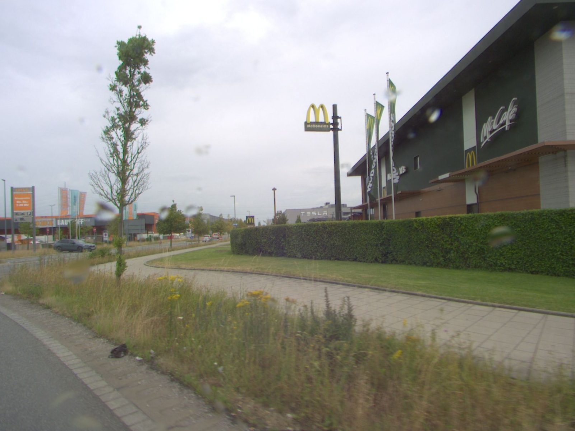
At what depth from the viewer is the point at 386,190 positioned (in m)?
38.4

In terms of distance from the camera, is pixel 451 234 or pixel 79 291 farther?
pixel 451 234

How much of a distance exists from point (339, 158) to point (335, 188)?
4499 mm

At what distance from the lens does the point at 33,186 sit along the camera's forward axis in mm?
39254

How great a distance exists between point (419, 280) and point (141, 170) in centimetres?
743

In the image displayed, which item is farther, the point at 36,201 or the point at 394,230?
the point at 36,201

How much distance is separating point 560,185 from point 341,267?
948 centimetres

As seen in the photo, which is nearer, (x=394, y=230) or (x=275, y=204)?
(x=394, y=230)

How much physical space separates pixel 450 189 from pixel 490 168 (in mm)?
5696

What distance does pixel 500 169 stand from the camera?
17.8 metres

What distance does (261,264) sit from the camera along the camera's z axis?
43.5 ft

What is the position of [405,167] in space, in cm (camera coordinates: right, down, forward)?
(1053, -415, 3156)

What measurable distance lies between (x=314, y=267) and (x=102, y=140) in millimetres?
7592

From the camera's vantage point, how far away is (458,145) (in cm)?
2217

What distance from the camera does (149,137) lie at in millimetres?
8228

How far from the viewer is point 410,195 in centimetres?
3102

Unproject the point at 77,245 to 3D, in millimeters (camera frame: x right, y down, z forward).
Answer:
(-24897, 3466, 41755)

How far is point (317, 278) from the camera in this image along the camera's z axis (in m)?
9.59

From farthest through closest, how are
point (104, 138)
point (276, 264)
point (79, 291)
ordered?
1. point (276, 264)
2. point (104, 138)
3. point (79, 291)

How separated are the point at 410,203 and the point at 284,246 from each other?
58.8 feet

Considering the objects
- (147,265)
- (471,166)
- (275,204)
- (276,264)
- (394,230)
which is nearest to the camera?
(394,230)

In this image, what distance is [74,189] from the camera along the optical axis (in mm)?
60699

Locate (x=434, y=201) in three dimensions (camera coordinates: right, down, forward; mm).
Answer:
(10788, -983, 25859)
